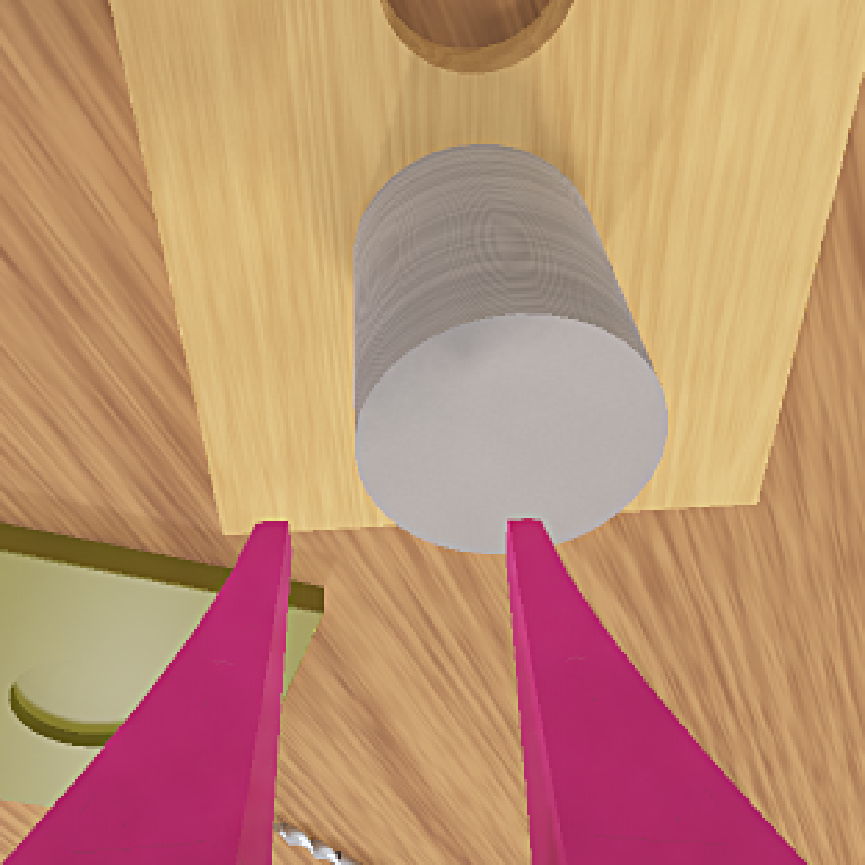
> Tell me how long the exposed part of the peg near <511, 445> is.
64 millimetres
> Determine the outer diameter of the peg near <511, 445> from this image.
54 millimetres
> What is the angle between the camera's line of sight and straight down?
40°
